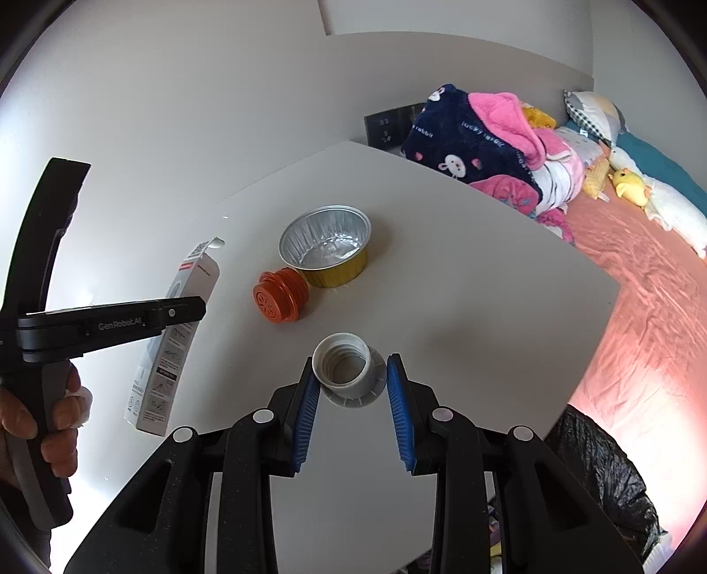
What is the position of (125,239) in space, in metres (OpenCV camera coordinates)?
(-0.367, -0.092, 0.311)

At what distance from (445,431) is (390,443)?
0.102 m

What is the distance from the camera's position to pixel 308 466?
14.9 centimetres

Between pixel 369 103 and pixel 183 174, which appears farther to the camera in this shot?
pixel 369 103

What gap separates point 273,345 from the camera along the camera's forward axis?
0.688 ft

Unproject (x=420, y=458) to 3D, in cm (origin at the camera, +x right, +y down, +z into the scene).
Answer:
(1.7, 4.2, 6.1)

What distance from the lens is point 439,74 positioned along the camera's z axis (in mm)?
444

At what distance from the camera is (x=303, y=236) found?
256 millimetres

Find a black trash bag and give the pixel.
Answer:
(596, 476)

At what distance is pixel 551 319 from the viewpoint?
0.179 m

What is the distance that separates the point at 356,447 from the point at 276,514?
0.244ft

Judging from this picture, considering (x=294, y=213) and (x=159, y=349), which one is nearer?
(x=159, y=349)

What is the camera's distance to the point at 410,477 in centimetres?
13.6

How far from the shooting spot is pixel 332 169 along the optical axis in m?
0.381

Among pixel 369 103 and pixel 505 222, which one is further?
pixel 369 103

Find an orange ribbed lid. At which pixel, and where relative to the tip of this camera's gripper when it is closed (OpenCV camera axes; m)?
(280, 303), offset (-0.055, -0.032, 0.064)

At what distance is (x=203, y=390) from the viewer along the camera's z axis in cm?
19.2

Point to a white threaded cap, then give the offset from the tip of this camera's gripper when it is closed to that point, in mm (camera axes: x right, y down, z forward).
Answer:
[345, 368], offset (-5, -4, -9)

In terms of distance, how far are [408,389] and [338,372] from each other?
40mm

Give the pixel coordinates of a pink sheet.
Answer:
(640, 287)

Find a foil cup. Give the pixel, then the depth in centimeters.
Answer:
(327, 243), 26.9 centimeters

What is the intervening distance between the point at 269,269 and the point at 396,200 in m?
0.164
